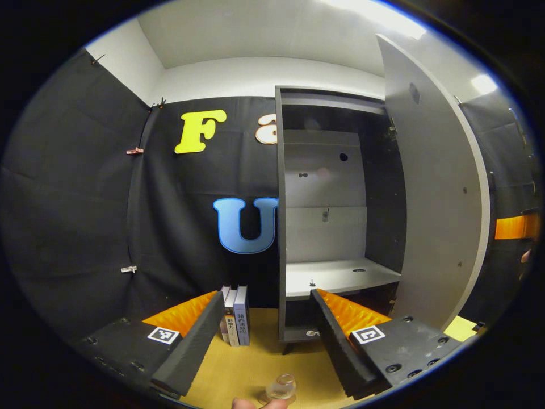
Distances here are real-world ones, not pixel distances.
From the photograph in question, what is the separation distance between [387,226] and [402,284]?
0.759ft

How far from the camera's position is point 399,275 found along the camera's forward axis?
40.8cm

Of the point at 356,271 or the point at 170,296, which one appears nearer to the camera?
the point at 356,271

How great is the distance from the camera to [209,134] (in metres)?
0.876

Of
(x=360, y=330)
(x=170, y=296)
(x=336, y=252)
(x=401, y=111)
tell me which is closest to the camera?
(x=360, y=330)

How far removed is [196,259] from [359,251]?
780 mm

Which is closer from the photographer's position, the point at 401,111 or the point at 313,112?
the point at 401,111

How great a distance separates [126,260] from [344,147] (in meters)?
1.235

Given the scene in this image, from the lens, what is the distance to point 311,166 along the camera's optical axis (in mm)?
709

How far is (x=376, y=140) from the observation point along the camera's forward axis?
566mm

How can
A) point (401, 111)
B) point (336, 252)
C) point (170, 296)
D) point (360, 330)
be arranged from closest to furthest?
point (360, 330) → point (401, 111) → point (336, 252) → point (170, 296)

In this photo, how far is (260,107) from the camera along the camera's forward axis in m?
0.933

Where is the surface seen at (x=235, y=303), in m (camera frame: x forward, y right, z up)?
(0.465, -0.110, -0.340)

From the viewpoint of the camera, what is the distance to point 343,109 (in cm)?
47.2

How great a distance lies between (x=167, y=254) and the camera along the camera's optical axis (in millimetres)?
818

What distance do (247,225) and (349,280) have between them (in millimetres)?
557

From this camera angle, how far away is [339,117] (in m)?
0.544

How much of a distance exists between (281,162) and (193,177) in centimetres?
60.7

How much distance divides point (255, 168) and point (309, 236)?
0.458m

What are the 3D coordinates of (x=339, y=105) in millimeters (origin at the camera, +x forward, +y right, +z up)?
(457, 209, 347)

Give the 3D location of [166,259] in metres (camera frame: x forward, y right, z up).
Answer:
(0.816, -0.567, -0.339)

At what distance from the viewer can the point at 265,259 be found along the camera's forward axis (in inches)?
33.60
